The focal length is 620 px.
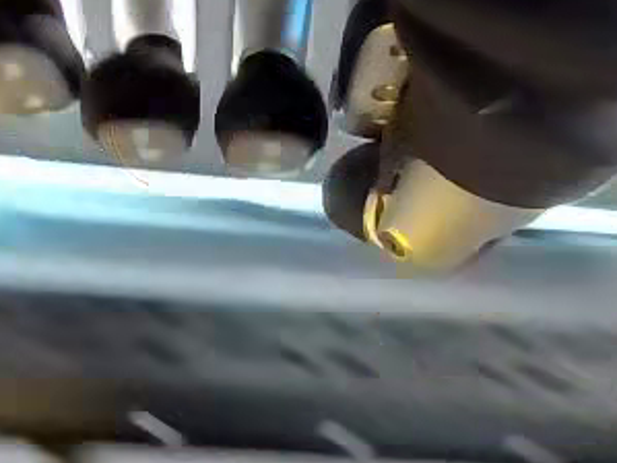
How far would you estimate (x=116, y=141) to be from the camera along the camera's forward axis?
0.418 ft

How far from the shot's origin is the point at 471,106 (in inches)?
2.83

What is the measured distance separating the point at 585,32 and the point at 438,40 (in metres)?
0.018

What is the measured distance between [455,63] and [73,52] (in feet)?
0.262

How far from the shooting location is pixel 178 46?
0.146 m

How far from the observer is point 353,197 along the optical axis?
13.4 centimetres

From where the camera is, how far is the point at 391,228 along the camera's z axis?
0.114 meters

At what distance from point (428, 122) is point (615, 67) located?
2.7 cm

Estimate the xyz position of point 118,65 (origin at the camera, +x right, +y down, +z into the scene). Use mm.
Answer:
(-36, -32, 115)

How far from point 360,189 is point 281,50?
3.5cm

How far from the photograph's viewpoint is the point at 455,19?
0.063 metres

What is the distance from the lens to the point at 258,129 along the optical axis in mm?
121

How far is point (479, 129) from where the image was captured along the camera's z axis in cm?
7.4

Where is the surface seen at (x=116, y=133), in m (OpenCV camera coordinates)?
(-0.039, -0.020, 0.125)

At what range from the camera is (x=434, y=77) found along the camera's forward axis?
0.075 metres

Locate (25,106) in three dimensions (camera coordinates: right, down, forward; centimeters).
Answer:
(-5.8, -2.5, 12.3)
